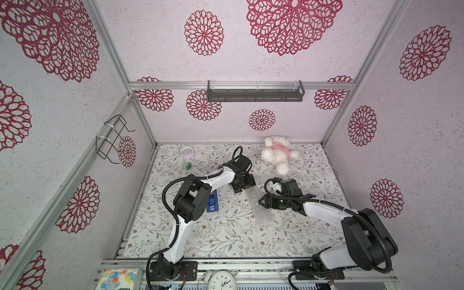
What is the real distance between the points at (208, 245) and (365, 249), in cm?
60.7
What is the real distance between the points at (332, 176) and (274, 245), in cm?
56.6
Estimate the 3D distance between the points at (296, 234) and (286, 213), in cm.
11.0
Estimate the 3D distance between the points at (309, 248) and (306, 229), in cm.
8.9
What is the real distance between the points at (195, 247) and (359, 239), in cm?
64.5
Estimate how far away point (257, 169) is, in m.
1.103
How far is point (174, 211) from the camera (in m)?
0.591
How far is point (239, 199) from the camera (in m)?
0.976
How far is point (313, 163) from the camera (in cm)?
113.2
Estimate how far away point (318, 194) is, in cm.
99.6
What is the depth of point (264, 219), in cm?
83.9
